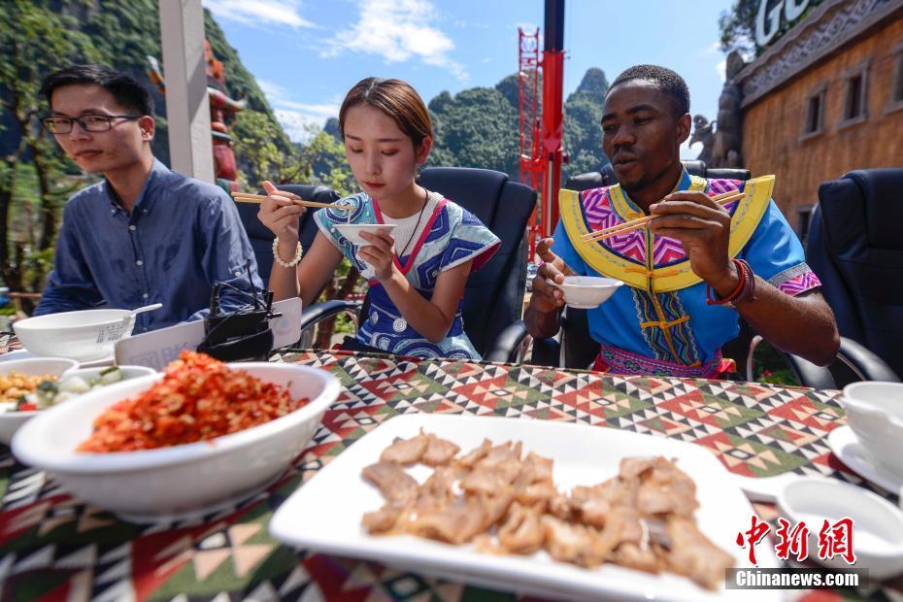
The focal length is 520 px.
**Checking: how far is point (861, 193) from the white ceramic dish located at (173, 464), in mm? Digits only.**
1086

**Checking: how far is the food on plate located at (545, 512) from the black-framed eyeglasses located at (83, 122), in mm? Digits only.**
873

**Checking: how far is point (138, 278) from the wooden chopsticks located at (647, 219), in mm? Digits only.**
831

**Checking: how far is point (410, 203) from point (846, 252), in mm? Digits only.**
757

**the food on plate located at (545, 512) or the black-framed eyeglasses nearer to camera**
food on plate

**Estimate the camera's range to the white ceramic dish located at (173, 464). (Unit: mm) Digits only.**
348

